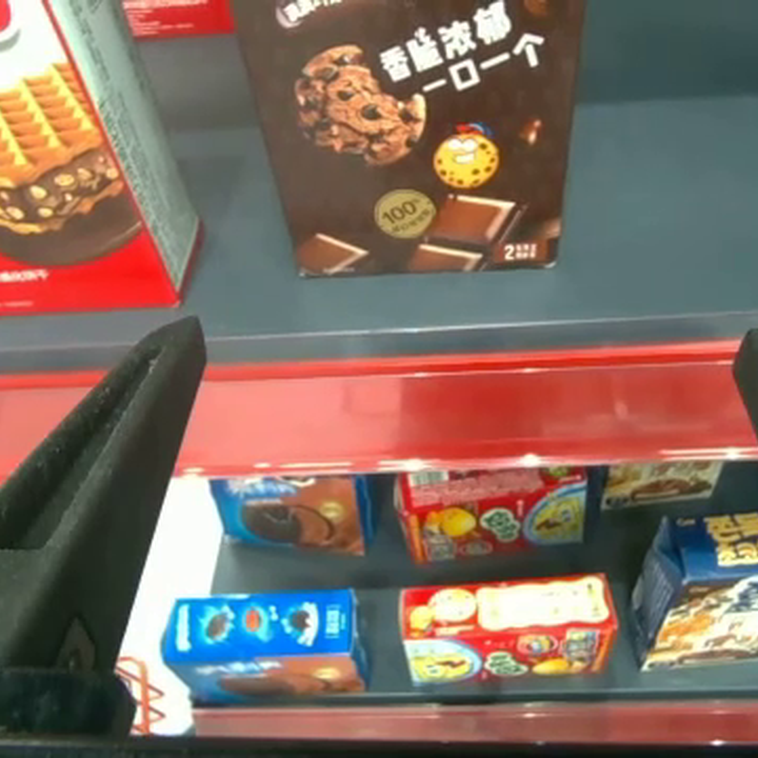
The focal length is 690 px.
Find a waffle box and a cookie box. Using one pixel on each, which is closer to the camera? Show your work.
Waffle box: at (411, 91), depth ≈ 18.7 cm
Cookie box: at (502, 630), depth ≈ 47.9 cm
Compare the depths: 18.7 < 47.9
Closer: waffle box
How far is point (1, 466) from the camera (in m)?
0.231
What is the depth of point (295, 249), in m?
0.229
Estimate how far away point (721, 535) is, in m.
0.439
